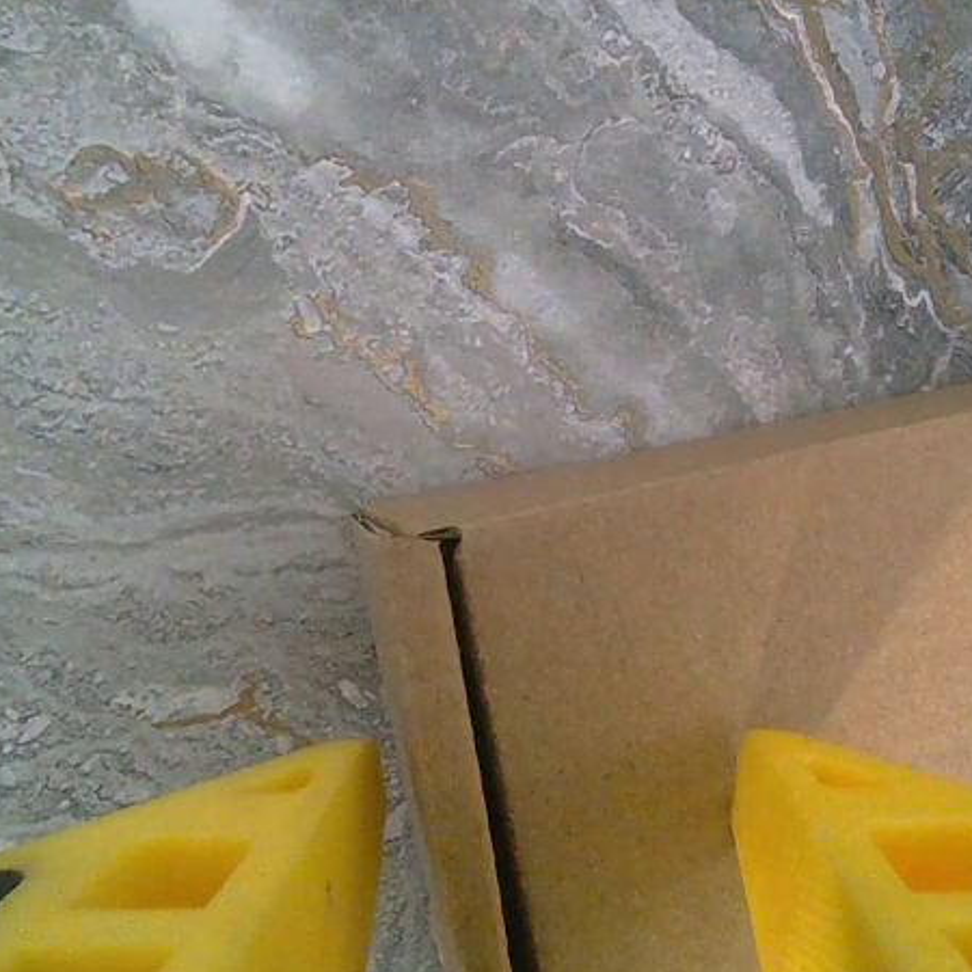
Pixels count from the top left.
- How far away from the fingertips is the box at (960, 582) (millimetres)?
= 55
